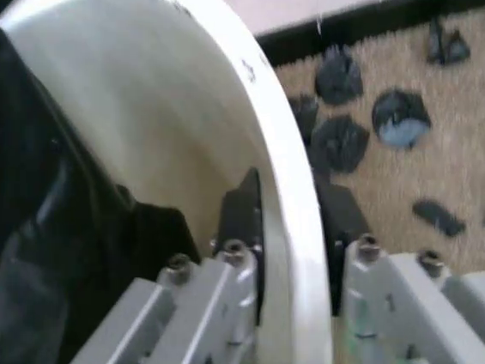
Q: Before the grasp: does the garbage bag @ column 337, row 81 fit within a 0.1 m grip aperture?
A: Yes.
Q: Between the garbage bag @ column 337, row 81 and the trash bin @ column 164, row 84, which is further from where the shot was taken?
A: The garbage bag.
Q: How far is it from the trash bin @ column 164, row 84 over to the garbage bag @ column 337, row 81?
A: ~29.1 cm.
